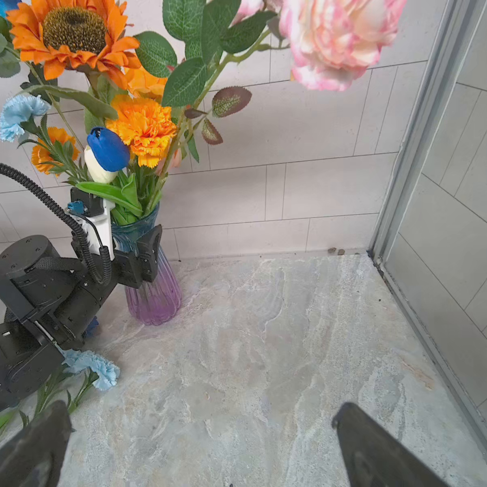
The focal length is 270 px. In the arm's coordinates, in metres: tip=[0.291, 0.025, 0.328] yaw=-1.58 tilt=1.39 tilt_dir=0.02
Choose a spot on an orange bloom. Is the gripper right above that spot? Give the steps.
Orange bloom: pixel (145, 126)
Going straight down, the gripper lands: below the picture
Offset right in the picture ≈ -0.065 m
Offset up in the picture ≈ 0.274 m
Picture right, in the arm's axes = (cos(yaw), sin(yaw)) = (cos(-1.58), sin(-1.58)) = (-0.009, -1.000)
Picture up, in the arm's axes = (-sin(yaw), cos(yaw)) = (1.000, -0.009)
Move = offset right * picture right + offset up * picture up = -0.065 * (-0.009, -1.000) + 0.274 * (1.000, -0.009) = (0.275, 0.063) m
New position = tip + move = (0.291, 0.025) + (0.275, 0.063) = (0.566, 0.088) m
Distance to move = sqrt(0.275^2 + 0.063^2) = 0.282 m
Lined up (within 0.02 m)? 0.282 >= 0.02, so no
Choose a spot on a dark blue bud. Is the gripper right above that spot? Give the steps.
Dark blue bud: pixel (108, 147)
Going straight down, the gripper lands: below the picture
Offset right in the picture ≈ -0.101 m
Offset up in the picture ≈ 0.246 m
Picture right, in the arm's axes = (cos(yaw), sin(yaw)) = (cos(-1.58), sin(-1.58)) = (-0.009, -1.000)
Picture up, in the arm's axes = (-sin(yaw), cos(yaw)) = (1.000, -0.009)
Move = offset right * picture right + offset up * picture up = -0.101 * (-0.009, -1.000) + 0.246 * (1.000, -0.009) = (0.247, 0.099) m
New position = tip + move = (0.291, 0.025) + (0.247, 0.099) = (0.538, 0.124) m
Distance to move = sqrt(0.247^2 + 0.099^2) = 0.266 m
Lined up (within 0.02 m)? 0.266 >= 0.02, so no
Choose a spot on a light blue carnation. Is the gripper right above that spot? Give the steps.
Light blue carnation: pixel (20, 116)
Going straight down, the gripper lands: below the picture
Offset right in the picture ≈ -0.180 m
Offset up in the picture ≈ 0.248 m
Picture right, in the arm's axes = (cos(yaw), sin(yaw)) = (cos(-1.58), sin(-1.58)) = (-0.009, -1.000)
Picture up, in the arm's axes = (-sin(yaw), cos(yaw)) = (1.000, -0.009)
Move = offset right * picture right + offset up * picture up = -0.180 * (-0.009, -1.000) + 0.248 * (1.000, -0.009) = (0.250, 0.178) m
New position = tip + move = (0.291, 0.025) + (0.250, 0.178) = (0.541, 0.203) m
Distance to move = sqrt(0.250^2 + 0.178^2) = 0.307 m
Lined up (within 0.02 m)? 0.307 >= 0.02, so no
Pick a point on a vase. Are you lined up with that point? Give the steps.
Vase: pixel (155, 299)
Going straight down, the gripper lands: below the picture
Offset right in the picture ≈ -0.130 m
Offset up in the picture ≈ 0.309 m
Picture right, in the arm's axes = (cos(yaw), sin(yaw)) = (cos(-1.58), sin(-1.58)) = (-0.009, -1.000)
Picture up, in the arm's axes = (-sin(yaw), cos(yaw)) = (1.000, -0.009)
Move = offset right * picture right + offset up * picture up = -0.130 * (-0.009, -1.000) + 0.309 * (1.000, -0.009) = (0.310, 0.127) m
New position = tip + move = (0.291, 0.025) + (0.310, 0.127) = (0.601, 0.152) m
Distance to move = sqrt(0.310^2 + 0.127^2) = 0.335 m
Lined up (within 0.02 m)? 0.335 >= 0.02, so no
